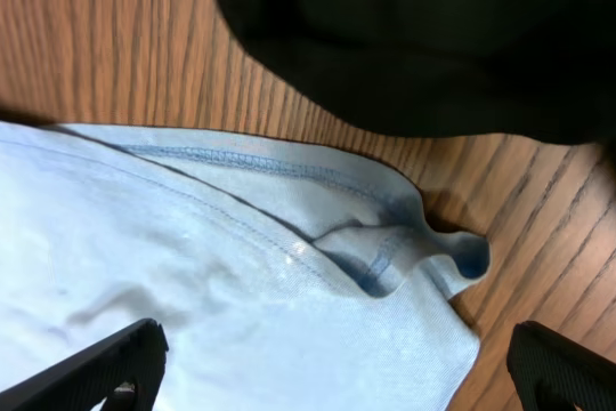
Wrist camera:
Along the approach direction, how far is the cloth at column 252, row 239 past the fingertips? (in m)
0.072
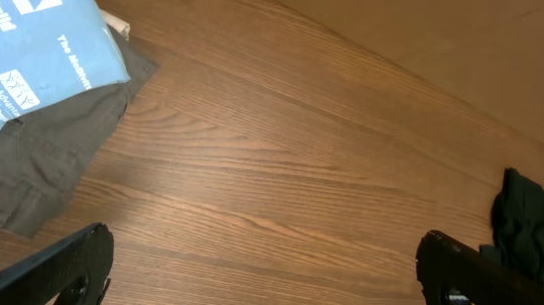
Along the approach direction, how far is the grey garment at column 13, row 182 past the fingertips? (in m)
0.200
